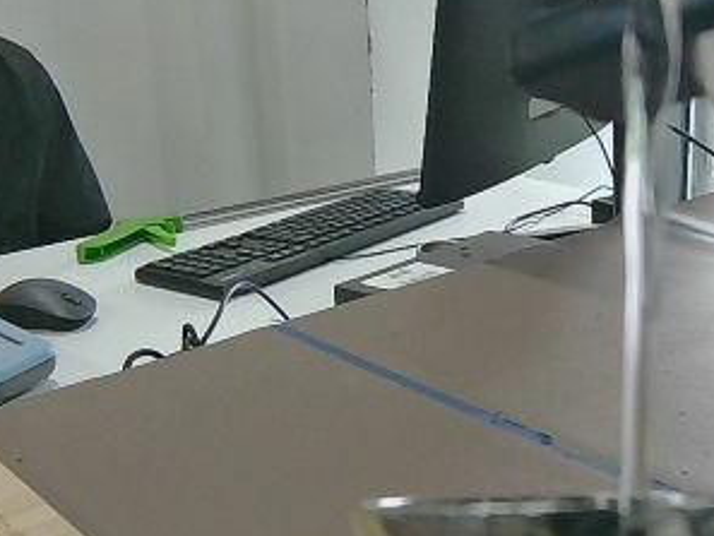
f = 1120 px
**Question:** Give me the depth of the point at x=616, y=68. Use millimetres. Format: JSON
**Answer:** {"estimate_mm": 137}

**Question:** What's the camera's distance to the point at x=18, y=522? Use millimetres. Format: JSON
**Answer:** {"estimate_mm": 521}

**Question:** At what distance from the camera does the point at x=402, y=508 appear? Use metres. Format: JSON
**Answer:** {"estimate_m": 0.103}

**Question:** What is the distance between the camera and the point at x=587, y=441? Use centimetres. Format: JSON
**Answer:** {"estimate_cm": 60.0}

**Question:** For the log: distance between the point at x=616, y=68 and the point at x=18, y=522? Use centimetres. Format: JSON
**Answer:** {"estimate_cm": 44.8}

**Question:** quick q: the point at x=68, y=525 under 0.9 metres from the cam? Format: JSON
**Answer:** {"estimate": true}

